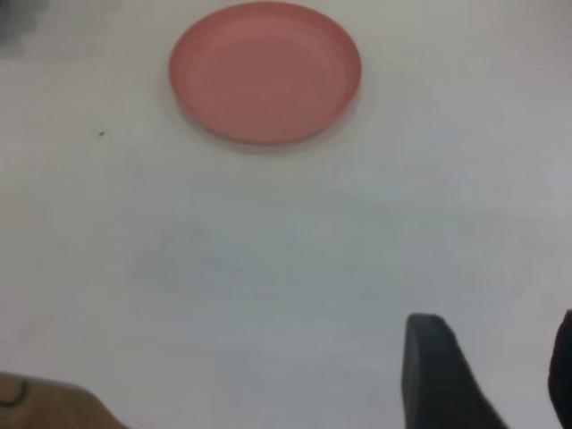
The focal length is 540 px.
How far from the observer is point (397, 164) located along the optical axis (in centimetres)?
53.2

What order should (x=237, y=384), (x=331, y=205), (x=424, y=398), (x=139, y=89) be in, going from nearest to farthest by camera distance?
(x=424, y=398)
(x=237, y=384)
(x=331, y=205)
(x=139, y=89)

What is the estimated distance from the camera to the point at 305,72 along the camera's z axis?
1.942 feet

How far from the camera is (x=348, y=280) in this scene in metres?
0.469

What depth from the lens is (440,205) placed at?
0.508 metres

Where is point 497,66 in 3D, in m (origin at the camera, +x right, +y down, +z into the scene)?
(0.236, -0.167, 0.598)

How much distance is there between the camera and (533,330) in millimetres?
445

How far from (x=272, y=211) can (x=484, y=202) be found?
198 millimetres

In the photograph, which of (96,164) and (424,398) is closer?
(424,398)

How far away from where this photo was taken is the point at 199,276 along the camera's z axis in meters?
0.472

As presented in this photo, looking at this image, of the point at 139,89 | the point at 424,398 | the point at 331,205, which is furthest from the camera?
the point at 139,89

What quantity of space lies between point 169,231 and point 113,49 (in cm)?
25.1

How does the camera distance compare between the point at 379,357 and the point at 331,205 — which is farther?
the point at 331,205

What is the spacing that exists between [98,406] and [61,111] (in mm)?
310

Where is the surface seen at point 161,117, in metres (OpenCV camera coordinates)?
(-0.124, -0.105, 0.564)

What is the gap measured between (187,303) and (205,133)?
7.26 inches

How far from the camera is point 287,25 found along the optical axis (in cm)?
62.9

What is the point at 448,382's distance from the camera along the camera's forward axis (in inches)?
3.72

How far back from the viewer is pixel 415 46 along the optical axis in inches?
24.25

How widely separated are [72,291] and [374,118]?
33.4 cm

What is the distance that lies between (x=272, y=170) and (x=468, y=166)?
190 millimetres

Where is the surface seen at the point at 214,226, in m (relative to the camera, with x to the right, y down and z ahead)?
(-0.061, 0.007, 0.497)
